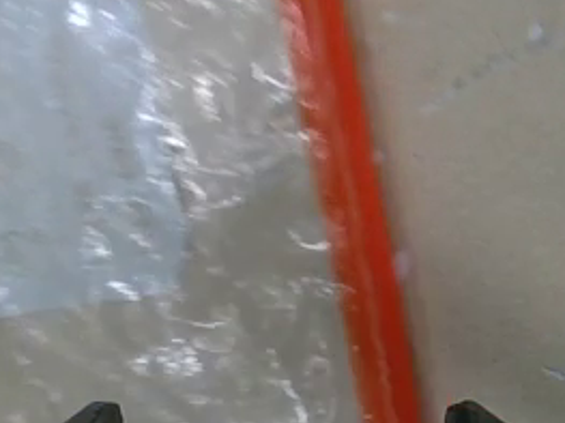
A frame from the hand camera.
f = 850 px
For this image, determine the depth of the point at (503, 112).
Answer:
14.9 centimetres
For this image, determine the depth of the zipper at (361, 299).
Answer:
16.3 centimetres
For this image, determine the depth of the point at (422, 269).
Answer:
15.9 centimetres
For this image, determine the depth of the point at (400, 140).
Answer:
15.5 centimetres
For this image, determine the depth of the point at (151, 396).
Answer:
18.2 centimetres
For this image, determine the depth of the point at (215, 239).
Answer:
17.0 centimetres
